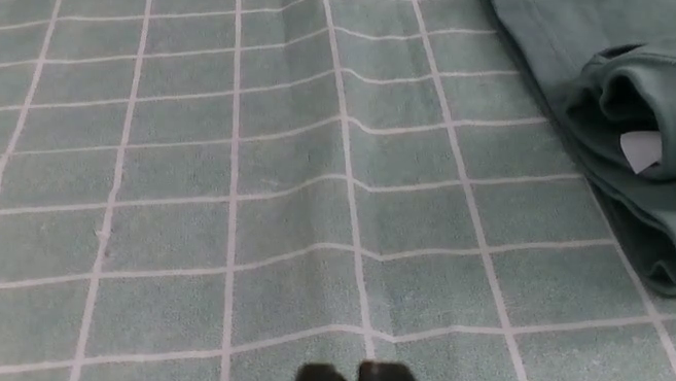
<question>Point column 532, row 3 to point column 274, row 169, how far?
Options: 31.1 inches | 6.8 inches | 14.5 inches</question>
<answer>6.8 inches</answer>
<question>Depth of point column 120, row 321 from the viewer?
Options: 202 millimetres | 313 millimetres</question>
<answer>313 millimetres</answer>
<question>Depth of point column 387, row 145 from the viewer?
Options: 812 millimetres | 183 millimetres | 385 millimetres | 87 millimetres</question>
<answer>385 millimetres</answer>
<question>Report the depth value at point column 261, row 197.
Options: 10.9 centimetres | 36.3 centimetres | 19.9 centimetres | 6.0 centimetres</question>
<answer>36.3 centimetres</answer>
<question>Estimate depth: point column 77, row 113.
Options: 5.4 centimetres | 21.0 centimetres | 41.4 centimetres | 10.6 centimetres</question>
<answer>41.4 centimetres</answer>
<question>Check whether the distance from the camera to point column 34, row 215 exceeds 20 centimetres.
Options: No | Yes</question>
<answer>Yes</answer>
